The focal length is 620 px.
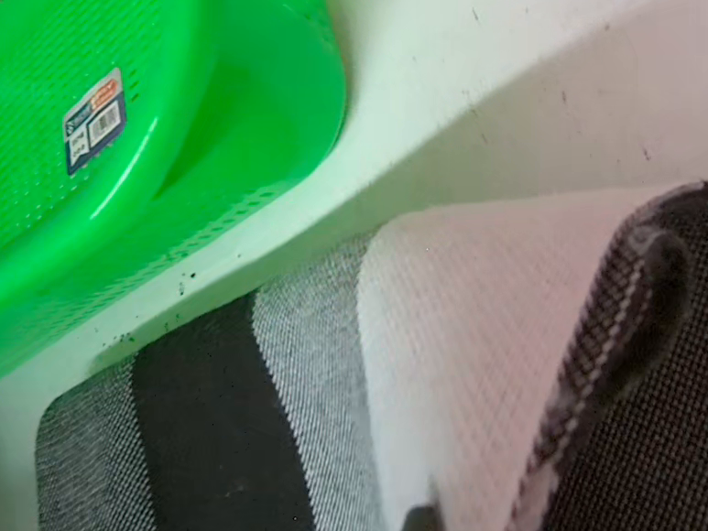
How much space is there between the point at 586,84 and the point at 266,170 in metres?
0.12

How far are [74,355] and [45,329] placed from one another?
0.04 m

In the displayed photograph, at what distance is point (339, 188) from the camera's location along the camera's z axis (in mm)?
244

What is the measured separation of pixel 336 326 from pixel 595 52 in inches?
4.56

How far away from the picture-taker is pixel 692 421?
0.489ft

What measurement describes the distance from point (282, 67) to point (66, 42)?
24.3cm

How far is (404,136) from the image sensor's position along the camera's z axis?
225 millimetres

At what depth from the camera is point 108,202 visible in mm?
178

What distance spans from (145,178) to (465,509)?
124 millimetres

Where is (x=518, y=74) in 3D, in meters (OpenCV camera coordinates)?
(0.055, -0.060, 0.195)

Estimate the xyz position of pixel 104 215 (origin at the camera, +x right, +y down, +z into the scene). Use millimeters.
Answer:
(-63, -14, 181)

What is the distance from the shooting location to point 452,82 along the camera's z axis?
213mm

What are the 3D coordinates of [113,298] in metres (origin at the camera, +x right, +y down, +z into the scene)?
(-0.107, 0.012, 0.321)

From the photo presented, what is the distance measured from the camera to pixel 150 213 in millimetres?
227

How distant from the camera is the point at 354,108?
242 millimetres

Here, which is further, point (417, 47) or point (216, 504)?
point (216, 504)

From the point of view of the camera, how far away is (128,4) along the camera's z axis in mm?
353

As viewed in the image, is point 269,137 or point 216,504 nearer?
point 269,137

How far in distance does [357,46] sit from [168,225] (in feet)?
0.31

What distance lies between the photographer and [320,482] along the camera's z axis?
0.22 m
